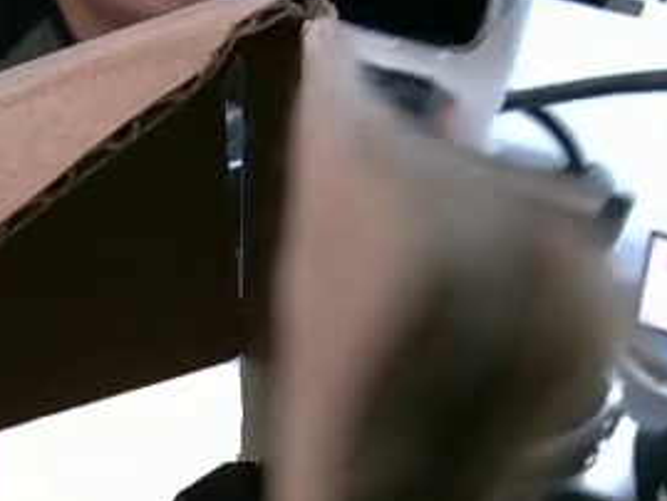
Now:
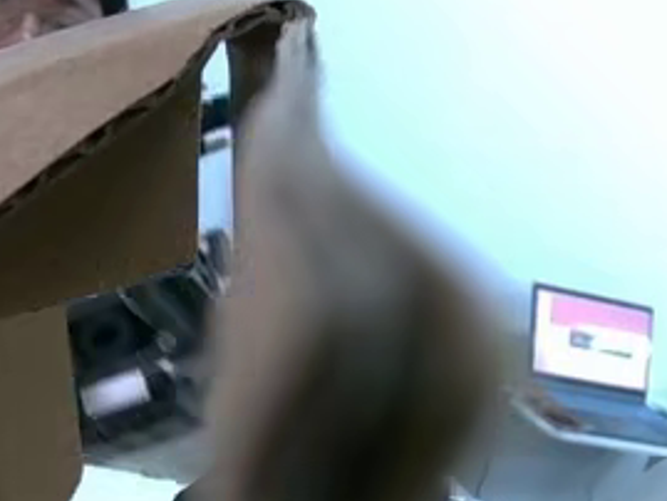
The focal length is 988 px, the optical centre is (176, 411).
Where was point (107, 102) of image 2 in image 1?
on the gripper
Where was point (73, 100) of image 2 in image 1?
on the gripper
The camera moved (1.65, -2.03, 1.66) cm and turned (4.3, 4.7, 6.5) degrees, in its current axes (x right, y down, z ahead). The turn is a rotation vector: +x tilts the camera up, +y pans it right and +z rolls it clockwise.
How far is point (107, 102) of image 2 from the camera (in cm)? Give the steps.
In image 1: it moves with the camera, so can't triangulate
Estimated depth ≈ 6.2 cm
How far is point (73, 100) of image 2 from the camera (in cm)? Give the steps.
In image 1: it moves with the camera, so can't triangulate
Estimated depth ≈ 6.1 cm
